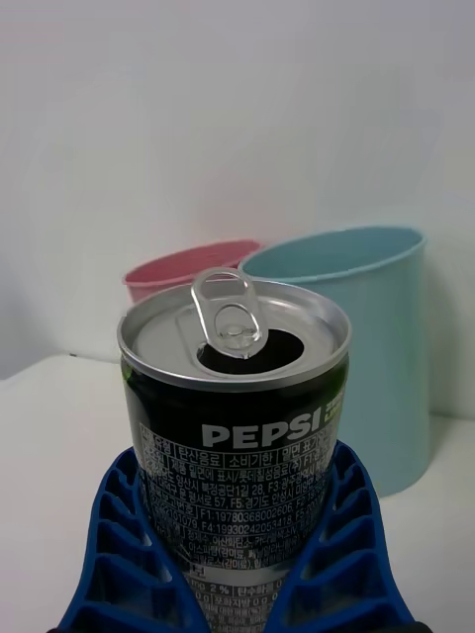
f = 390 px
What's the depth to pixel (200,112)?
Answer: Around 445 mm.
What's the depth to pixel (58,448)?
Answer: Around 553 mm.
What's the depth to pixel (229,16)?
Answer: Around 382 mm.
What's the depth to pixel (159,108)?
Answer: Around 473 mm.
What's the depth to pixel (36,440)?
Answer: Around 588 mm.
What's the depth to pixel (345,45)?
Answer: Around 340 mm.
